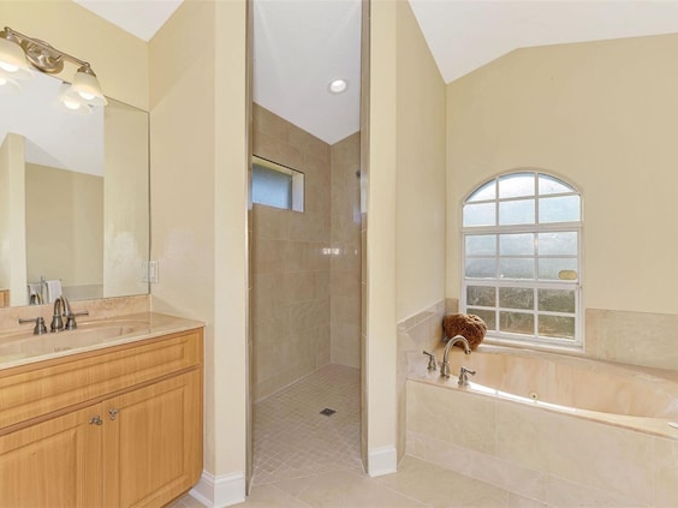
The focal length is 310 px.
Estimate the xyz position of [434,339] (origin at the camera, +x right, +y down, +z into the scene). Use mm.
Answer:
(767, 681, 2470)

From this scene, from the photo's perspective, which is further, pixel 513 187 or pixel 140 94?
pixel 513 187

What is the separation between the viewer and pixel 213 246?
5.06 feet

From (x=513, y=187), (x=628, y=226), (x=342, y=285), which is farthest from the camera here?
(x=342, y=285)

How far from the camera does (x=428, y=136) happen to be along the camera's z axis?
239cm

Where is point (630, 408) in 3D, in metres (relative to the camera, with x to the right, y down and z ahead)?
(1.87, 0.99, 1.95)

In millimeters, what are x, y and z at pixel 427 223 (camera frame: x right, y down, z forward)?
(671, -225, 2341)

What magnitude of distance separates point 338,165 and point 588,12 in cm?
230

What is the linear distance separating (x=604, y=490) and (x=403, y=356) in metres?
1.08

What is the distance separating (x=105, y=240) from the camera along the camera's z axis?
1773 mm

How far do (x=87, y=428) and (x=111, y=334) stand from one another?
0.51 metres

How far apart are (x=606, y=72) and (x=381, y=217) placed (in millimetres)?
2165

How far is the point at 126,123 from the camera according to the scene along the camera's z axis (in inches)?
72.9

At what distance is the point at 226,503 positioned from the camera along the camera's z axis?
1543 millimetres

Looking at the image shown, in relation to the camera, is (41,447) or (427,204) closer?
(41,447)

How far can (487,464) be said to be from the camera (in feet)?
5.56

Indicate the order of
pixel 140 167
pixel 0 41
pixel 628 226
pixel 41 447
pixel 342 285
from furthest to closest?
pixel 342 285, pixel 628 226, pixel 140 167, pixel 0 41, pixel 41 447

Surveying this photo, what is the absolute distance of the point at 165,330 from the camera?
56.5 inches

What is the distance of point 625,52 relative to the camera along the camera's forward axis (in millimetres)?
2231

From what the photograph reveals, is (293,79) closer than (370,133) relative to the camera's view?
No

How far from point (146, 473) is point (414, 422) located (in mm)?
1410

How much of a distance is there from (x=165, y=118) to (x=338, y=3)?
122cm

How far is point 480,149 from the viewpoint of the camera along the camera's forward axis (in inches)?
108
